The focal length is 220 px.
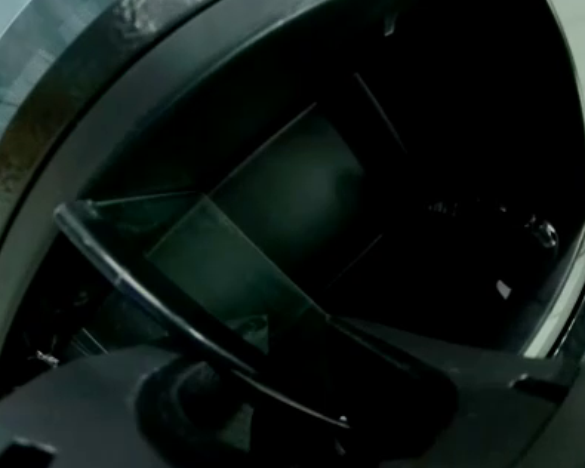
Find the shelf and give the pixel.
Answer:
(237, 251)

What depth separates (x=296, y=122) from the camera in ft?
1.073

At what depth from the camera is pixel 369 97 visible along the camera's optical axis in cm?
33.4

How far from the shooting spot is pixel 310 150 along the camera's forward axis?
0.347 m

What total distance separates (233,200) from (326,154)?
0.172 m

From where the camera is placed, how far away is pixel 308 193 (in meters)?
0.369

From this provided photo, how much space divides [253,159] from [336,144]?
5.60 inches

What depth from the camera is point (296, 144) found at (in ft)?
1.110

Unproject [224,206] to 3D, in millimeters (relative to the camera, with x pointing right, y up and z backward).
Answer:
(-108, 43, -344)

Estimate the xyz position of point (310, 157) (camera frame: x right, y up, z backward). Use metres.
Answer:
(0.029, 0.125, -0.351)

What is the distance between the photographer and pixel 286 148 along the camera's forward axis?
0.337 metres

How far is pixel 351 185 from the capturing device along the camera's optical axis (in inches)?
15.07

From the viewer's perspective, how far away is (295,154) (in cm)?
34.3
